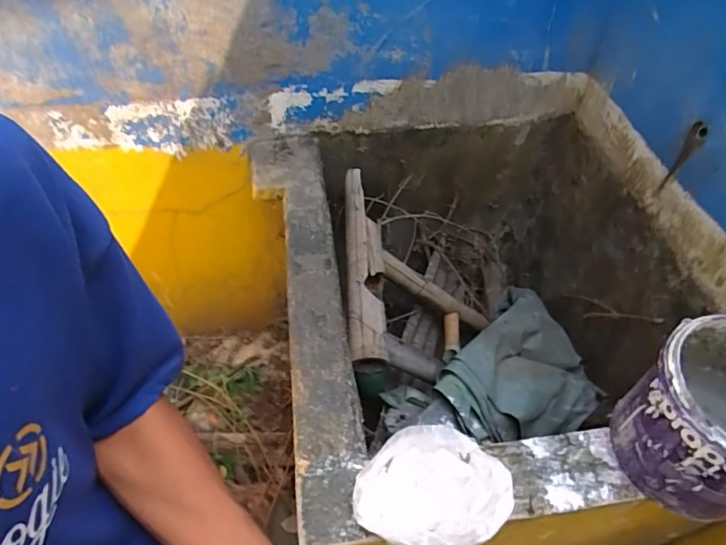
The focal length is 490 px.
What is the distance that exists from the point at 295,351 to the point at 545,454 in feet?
1.27

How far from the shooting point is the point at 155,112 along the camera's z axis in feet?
3.37

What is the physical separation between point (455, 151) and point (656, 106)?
430mm

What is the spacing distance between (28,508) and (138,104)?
933mm

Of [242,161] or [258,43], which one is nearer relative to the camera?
[258,43]

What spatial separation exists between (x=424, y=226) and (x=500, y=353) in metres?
0.43

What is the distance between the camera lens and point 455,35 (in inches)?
41.11

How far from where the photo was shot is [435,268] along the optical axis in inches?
56.88

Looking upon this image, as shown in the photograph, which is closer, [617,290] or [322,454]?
[322,454]

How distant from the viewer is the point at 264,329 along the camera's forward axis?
1.66 m

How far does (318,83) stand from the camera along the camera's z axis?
103.2cm

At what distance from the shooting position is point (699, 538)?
89.0 cm

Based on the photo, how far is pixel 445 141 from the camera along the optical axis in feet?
3.91

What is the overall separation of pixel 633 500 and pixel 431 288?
65.6cm

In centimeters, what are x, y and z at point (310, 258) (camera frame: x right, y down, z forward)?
(-9.6, -2.5, 88.7)

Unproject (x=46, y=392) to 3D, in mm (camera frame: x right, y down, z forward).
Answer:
(-170, 65, 264)

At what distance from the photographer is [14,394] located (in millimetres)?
233

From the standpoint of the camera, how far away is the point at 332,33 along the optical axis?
957 mm

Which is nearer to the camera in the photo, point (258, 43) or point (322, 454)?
point (322, 454)

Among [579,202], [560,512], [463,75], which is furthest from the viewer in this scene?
[579,202]

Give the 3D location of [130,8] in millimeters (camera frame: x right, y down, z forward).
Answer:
(-413, -469, 870)

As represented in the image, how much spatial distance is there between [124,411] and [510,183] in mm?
1238

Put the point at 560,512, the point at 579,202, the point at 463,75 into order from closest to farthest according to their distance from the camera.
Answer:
the point at 560,512
the point at 463,75
the point at 579,202
